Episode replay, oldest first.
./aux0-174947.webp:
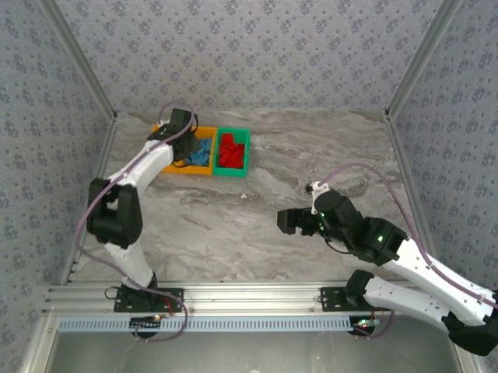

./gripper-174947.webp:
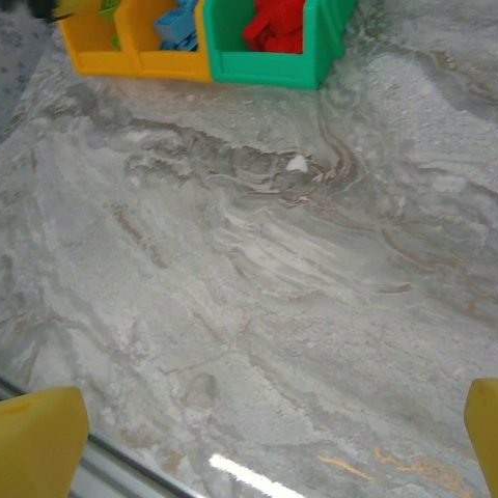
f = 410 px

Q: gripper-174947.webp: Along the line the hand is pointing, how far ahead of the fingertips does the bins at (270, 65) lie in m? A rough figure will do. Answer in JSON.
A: {"value_m": 0.34}
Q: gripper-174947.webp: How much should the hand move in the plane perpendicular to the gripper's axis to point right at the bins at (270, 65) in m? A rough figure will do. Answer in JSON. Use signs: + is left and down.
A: {"left_m": 0.00, "down_m": -0.07}
